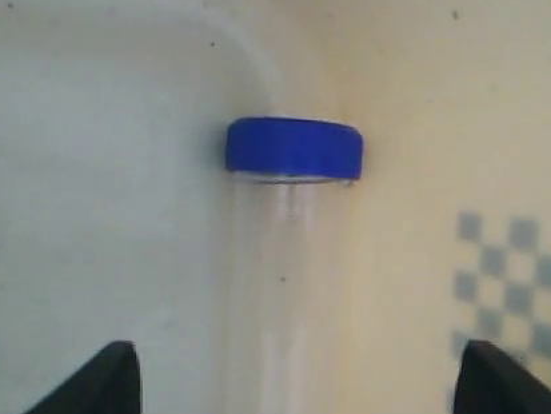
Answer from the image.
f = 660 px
**For this image, determine the depth of pixel <54, 286>. (Unit: inches)**
6.4 inches

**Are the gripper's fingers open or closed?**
The gripper is open, with its two dark fingers spread wide apart.

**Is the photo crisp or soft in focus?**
The photo is soft and somewhat blurry, with little fine detail.

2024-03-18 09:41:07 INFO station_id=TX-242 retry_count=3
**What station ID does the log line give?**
TX-242

**Depth of pixel <235, 192> from the viewer? (Unit: inches)**
7.1 inches

**Depth to the blue-capped tube located at <287, 323>, please. (Unit: inches)**
7.5 inches

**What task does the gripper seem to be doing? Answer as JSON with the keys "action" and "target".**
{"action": "approaching, likely to grasp", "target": "blue-capped object"}

